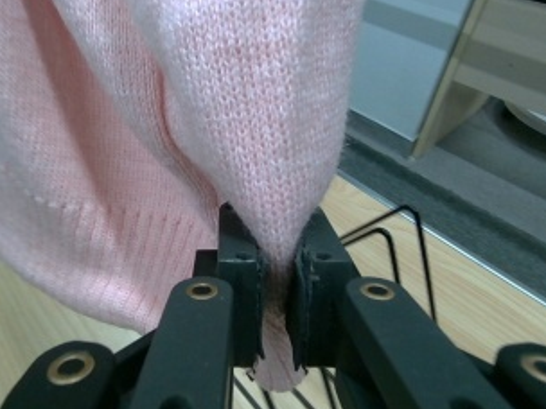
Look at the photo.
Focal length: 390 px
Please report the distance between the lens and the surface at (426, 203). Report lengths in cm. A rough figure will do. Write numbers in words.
One hundred thirty-five centimetres
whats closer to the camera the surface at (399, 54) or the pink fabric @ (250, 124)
The pink fabric @ (250, 124)
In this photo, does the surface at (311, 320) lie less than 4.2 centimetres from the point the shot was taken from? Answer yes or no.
No
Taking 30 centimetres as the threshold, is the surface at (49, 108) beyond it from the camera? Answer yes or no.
No
